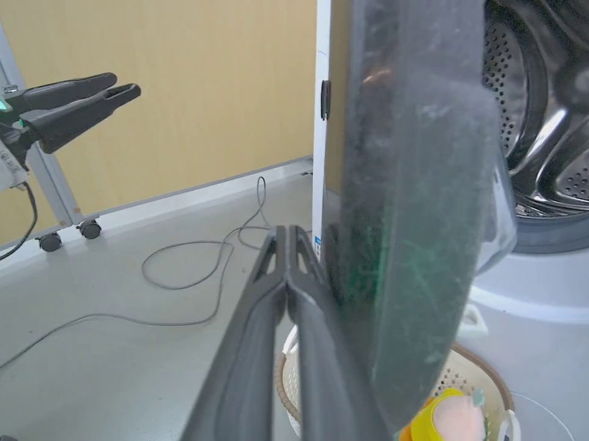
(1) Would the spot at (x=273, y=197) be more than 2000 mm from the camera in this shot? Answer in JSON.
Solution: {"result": false}
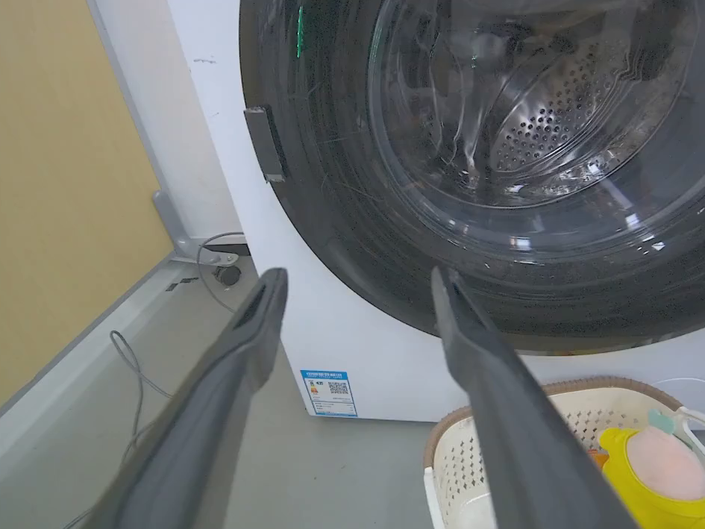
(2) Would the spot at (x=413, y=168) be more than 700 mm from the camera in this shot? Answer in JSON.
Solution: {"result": false}
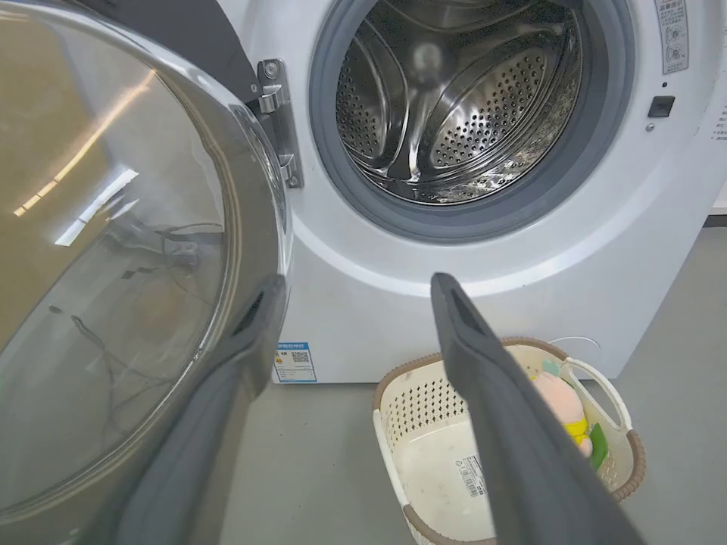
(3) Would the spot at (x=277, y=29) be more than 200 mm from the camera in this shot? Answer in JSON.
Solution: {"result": true}
